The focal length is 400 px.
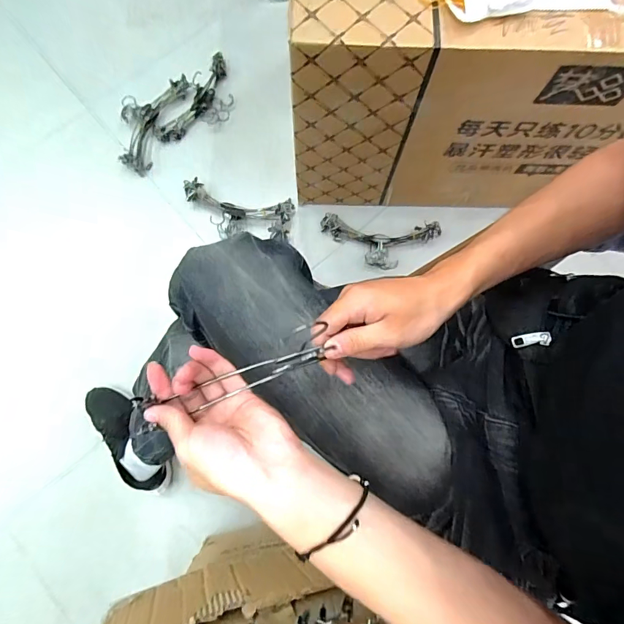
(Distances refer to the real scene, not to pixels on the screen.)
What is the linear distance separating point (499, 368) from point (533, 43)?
1.658 feet

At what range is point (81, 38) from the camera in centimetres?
115.3

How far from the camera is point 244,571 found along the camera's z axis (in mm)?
590

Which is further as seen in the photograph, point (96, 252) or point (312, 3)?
point (96, 252)

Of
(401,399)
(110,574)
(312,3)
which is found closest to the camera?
(401,399)

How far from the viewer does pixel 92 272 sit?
1.142 metres

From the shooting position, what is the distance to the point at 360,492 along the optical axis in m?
0.296

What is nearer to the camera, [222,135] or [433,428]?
[433,428]

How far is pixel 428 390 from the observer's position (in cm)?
44.8

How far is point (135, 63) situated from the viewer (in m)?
1.199

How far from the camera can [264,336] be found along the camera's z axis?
0.425 meters

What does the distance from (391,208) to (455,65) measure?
1.514 feet

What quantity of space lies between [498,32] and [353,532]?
2.289 ft

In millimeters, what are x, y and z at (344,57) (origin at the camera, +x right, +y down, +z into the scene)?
(50, -390, 615)

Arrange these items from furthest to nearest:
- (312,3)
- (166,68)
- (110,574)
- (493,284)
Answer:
(166,68) → (110,574) → (312,3) → (493,284)

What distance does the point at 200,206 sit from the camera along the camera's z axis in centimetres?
107.1

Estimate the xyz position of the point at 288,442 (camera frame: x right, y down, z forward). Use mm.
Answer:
(-17, 95, 291)

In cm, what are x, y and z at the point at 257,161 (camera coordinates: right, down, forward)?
(-15.3, -42.5, 113.1)

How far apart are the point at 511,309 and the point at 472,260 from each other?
0.123 metres

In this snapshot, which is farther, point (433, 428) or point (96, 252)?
point (96, 252)

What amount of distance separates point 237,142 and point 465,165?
60.7cm

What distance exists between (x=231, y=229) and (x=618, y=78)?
0.812 meters

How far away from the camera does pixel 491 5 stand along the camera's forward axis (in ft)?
1.927
